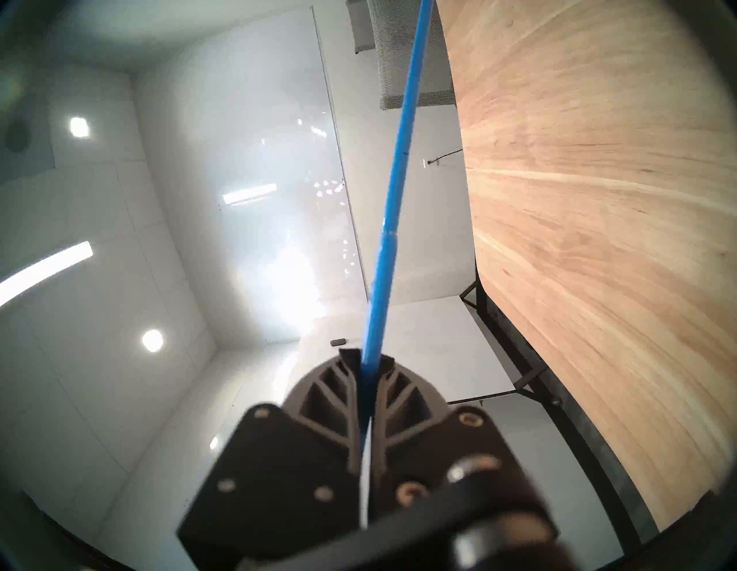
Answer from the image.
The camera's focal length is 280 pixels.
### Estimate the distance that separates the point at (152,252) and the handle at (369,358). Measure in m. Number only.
2.84

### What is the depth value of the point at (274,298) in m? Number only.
2.78

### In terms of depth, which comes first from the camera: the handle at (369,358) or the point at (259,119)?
handle at (369,358)

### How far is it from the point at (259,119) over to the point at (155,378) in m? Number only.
2.29

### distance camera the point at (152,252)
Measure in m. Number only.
2.22

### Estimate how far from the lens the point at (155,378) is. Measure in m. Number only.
2.06

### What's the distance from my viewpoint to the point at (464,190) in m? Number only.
2.41

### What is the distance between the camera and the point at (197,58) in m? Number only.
1.92

